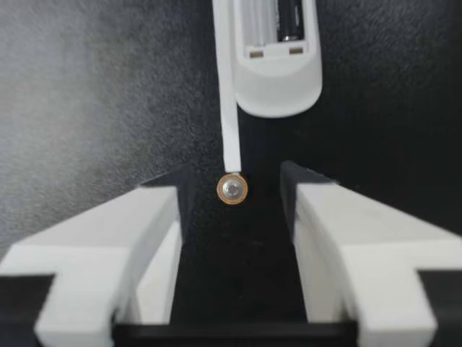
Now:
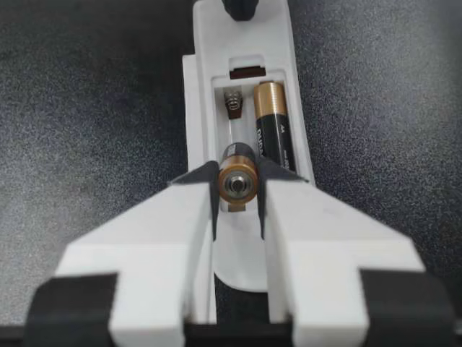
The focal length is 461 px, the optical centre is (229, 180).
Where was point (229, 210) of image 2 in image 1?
[251, 55]
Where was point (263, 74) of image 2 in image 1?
out of view
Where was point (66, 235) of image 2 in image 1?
[119, 73]
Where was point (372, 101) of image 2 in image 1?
out of view
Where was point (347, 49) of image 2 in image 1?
out of view
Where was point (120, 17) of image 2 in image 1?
out of view
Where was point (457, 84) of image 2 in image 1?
out of view
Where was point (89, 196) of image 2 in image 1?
[133, 40]
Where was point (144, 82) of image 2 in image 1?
out of view
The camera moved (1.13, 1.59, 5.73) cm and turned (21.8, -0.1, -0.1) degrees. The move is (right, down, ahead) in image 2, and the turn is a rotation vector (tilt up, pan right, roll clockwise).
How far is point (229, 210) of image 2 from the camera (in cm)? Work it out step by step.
Match in image 1: (251, 55)
Lens distortion: small
Without the rotation = (251, 55) rotated by (-21.8, 0.1, 0.1) degrees = (251, 234)
Disparity in y = 234 - 210 = 24 px
Pixels from centre = 234 - 180 = 54 px
Depth = (focal length * move down - pixels from centre * move ahead) / disparity = (461 * 1.59 - 54 * 5.73) / 24 = (732.99 - 309.42) / 24 = 423.57 / 24 = 17.6 cm
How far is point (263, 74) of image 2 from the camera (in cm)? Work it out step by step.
Match in image 1: out of view, so can't triangulate
Depth: about 20.1 cm
